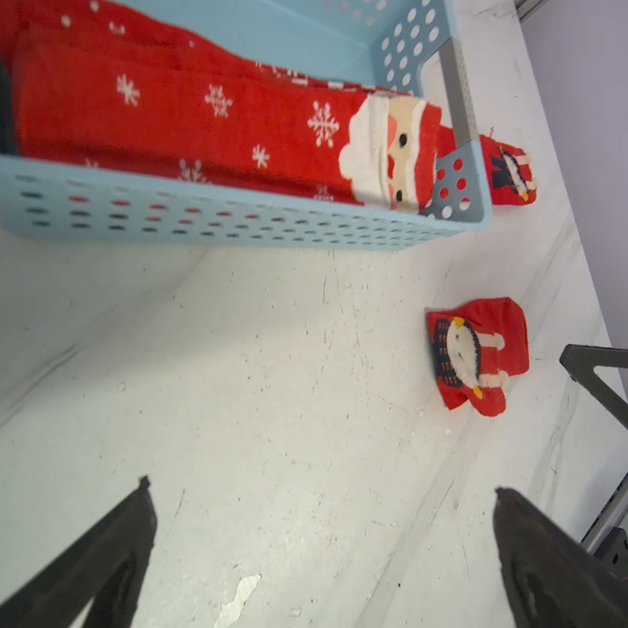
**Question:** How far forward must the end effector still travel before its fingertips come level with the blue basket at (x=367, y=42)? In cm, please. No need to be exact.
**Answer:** 34 cm

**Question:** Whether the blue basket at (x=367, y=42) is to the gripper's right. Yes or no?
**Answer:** yes

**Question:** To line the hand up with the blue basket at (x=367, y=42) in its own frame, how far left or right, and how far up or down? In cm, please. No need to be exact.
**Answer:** 3 cm to the right / 15 cm up

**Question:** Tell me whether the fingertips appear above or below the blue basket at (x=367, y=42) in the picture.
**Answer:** below

